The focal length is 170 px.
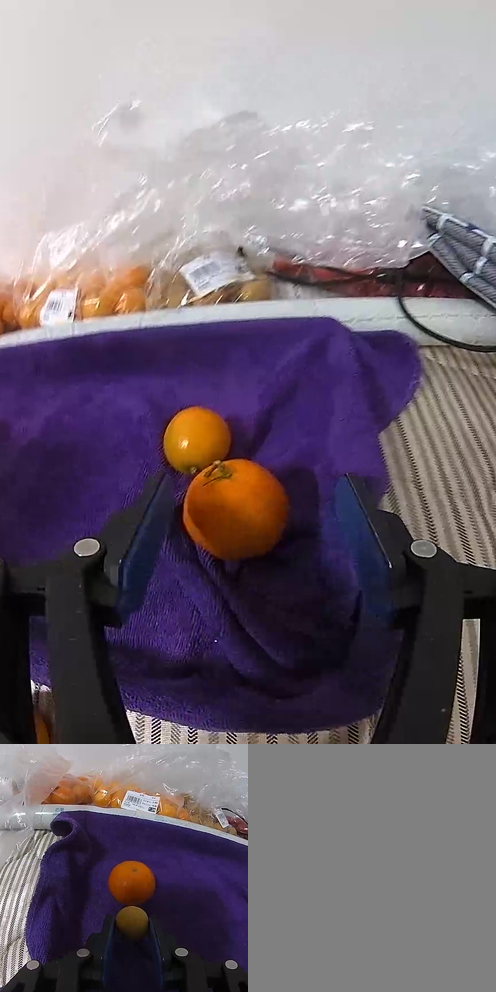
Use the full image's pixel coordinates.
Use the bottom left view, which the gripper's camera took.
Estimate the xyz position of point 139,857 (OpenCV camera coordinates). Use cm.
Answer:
(1.9, -1.2, 19.5)

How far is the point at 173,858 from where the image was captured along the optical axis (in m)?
0.204

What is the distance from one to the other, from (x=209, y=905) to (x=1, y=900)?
22.3 cm

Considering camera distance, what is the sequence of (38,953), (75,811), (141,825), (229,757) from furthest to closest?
(229,757) > (141,825) > (75,811) > (38,953)

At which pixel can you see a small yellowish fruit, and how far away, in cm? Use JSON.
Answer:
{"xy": [132, 925], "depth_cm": 10.9}

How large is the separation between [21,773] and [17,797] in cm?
3.2

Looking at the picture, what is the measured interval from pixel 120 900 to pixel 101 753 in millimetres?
286

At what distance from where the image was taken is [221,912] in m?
0.162

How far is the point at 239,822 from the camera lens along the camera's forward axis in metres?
0.306

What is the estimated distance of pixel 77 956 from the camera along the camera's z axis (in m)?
0.074

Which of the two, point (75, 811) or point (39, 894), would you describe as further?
point (75, 811)

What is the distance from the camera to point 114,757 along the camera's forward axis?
0.267 metres

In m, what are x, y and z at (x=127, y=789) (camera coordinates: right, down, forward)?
(0.004, -0.135, 0.263)

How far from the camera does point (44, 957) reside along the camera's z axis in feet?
0.269

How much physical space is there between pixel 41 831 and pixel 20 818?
0.043 m

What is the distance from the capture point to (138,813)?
20.9 cm

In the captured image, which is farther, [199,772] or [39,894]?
[199,772]

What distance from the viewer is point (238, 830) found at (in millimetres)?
312
